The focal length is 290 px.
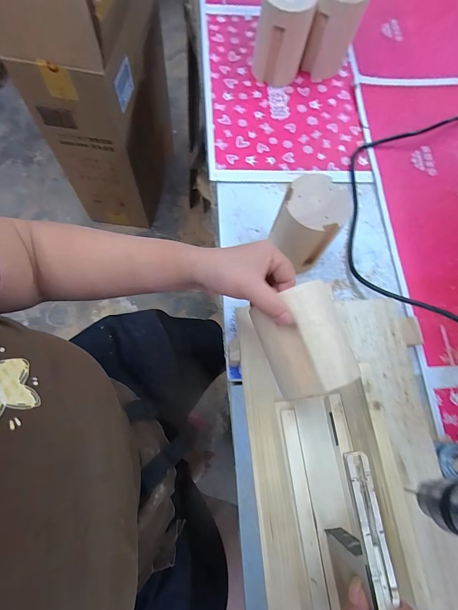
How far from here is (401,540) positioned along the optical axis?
288 millimetres

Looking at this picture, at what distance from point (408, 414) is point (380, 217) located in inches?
12.13

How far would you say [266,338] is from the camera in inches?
11.39

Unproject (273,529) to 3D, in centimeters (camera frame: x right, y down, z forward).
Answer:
(4.7, 24.7, 28.7)

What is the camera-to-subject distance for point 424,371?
1.310 feet

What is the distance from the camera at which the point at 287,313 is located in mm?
263

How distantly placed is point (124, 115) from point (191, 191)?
1.448 feet

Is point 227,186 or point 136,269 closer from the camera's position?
point 136,269

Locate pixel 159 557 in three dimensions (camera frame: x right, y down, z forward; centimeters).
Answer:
(-8.9, 32.4, 32.1)

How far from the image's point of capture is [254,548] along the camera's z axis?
0.949ft

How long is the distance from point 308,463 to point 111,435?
0.214 m

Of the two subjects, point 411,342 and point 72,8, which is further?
point 72,8

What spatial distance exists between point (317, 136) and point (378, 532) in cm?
56.5

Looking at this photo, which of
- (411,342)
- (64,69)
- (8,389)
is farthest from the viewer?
(64,69)

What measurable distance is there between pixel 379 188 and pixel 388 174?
3.7 cm

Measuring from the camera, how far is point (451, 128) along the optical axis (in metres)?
0.575

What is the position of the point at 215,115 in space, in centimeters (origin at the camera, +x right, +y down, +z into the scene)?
(-2.8, -30.8, 53.5)

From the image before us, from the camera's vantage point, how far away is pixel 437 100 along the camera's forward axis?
636 mm

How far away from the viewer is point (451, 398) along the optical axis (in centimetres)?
38.7

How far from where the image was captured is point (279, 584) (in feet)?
0.885

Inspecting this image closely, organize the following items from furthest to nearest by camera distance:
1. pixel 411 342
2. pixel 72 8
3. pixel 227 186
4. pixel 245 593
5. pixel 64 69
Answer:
1. pixel 64 69
2. pixel 72 8
3. pixel 227 186
4. pixel 411 342
5. pixel 245 593

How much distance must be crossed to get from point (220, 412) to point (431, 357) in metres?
0.709

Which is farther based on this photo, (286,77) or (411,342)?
(286,77)
